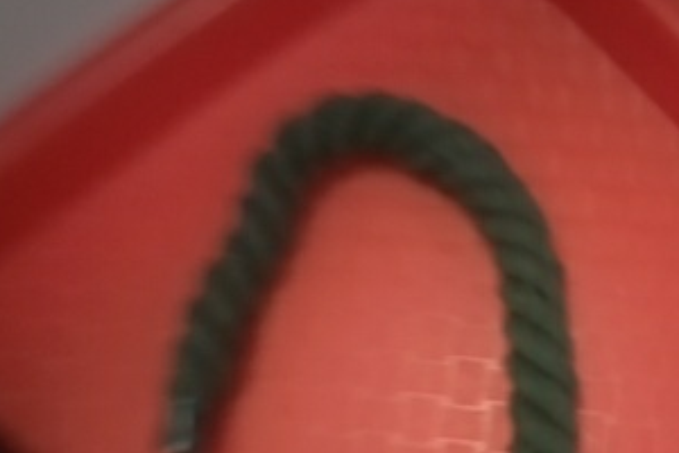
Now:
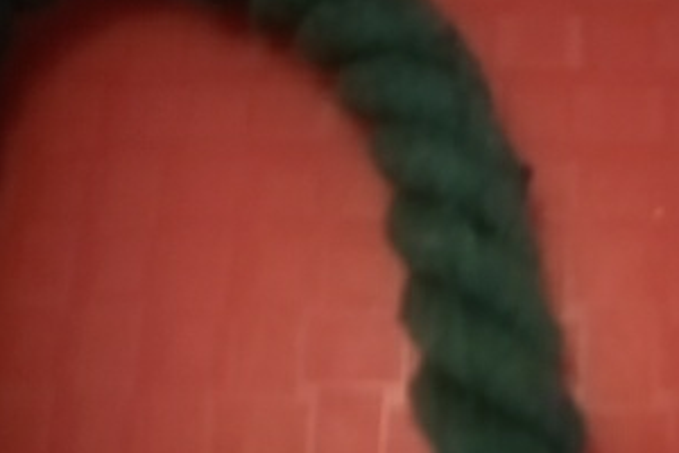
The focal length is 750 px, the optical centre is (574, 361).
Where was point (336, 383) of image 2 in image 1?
[471, 361]
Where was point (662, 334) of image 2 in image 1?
[620, 350]
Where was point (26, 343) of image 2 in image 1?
[326, 331]
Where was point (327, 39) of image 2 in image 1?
[477, 203]
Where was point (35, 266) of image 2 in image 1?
[331, 296]
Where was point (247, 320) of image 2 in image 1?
[433, 329]
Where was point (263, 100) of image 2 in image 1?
[444, 227]
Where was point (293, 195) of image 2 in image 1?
[456, 273]
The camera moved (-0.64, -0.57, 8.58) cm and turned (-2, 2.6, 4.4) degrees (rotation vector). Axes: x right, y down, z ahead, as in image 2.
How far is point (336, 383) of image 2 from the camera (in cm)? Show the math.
In image 1: (471, 361)
Lens distortion: small
Corrected for the turn = (471, 361) rotated by (2, -2.6, -4.4) degrees = (435, 344)
Disparity in x = 435 - 336 = 99 px
Pixels from centre = 435 - 574 = -139 px
Depth = (focal length * move right - pixels from centre * move ahead) / disparity = (750 * (-0.64) - (-139) * 8.58) / 99 = (-480 - (-1192.62)) / 99 = 712.62 / 99 = 7.2 cm
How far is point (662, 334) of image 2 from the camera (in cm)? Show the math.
In image 1: (620, 350)
Lens distortion: small
Corrected for the turn = (620, 350) rotated by (2, -2.6, -4.4) degrees = (584, 322)
Disparity in x = 584 - 662 = -78 px
Pixels from centre = 584 - 574 = 10 px
Depth = (focal length * move right - pixels from centre * move ahead) / disparity = (750 * (-0.64) - 10 * 8.58) / (-78) = (-480 - 85.8) / (-78) = -565.8 / (-78) = 7.3 cm
